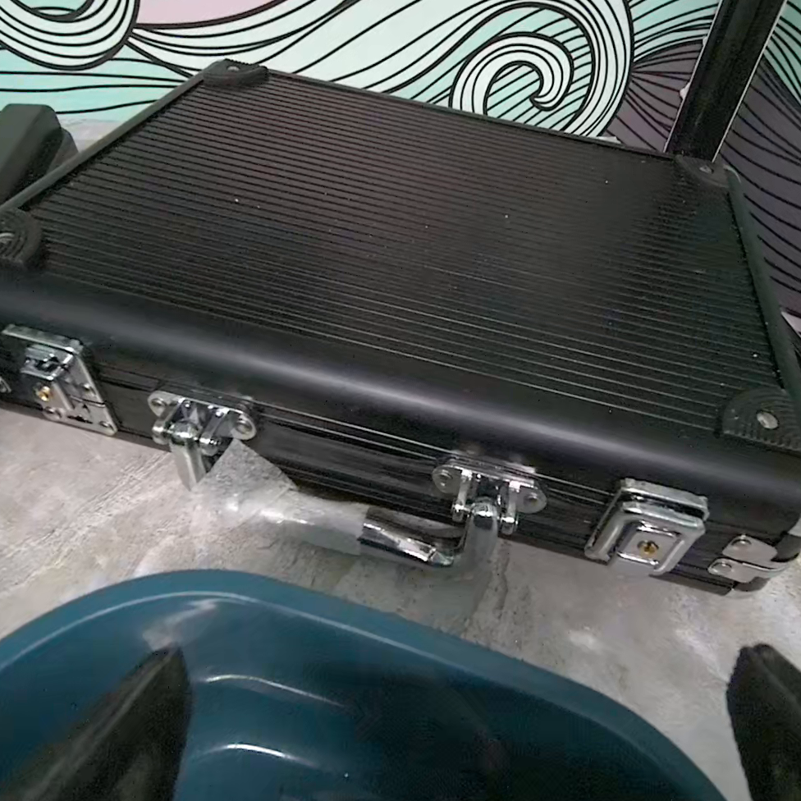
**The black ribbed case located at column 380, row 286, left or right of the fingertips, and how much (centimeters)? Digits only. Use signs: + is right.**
-2.7

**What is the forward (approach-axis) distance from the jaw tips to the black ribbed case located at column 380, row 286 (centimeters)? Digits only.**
13.0

